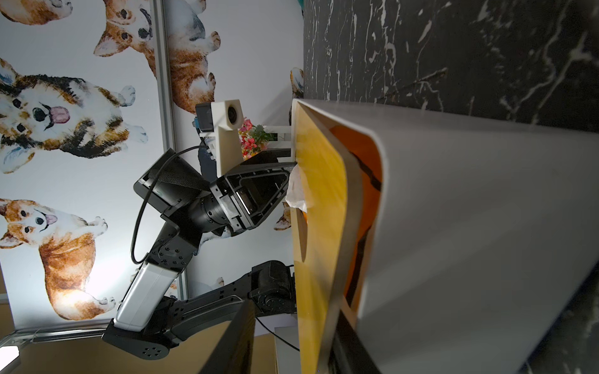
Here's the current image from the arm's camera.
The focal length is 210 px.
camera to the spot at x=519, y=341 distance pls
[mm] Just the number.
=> 100
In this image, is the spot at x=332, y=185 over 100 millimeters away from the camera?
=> No.
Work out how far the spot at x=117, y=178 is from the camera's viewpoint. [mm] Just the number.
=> 644
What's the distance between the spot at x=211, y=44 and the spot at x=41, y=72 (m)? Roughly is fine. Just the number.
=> 0.48
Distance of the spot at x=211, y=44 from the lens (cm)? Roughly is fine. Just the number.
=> 64
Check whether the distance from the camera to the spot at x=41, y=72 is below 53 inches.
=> Yes.
